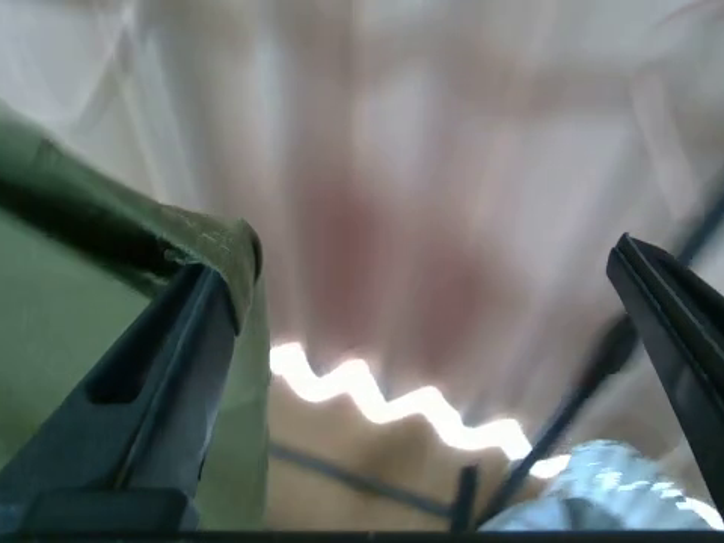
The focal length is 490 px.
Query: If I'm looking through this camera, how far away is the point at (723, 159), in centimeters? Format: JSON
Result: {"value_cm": 48.4}
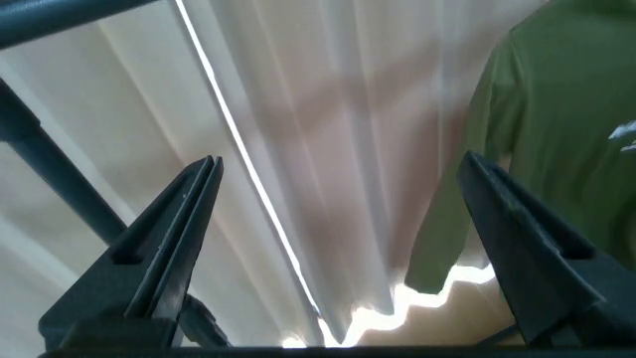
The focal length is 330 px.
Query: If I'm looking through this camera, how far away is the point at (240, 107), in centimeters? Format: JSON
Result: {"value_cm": 52.2}
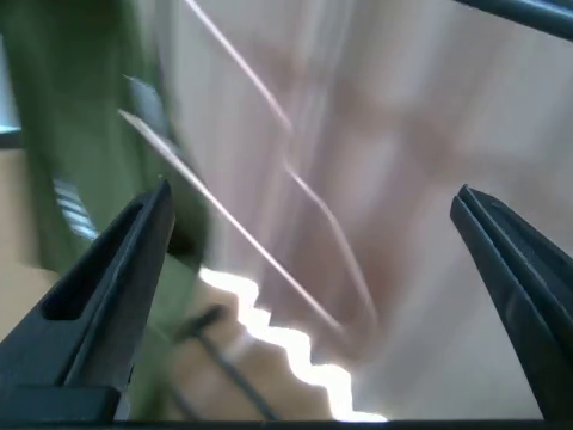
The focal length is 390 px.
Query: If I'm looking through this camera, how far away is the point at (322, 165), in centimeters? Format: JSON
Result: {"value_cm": 79.9}
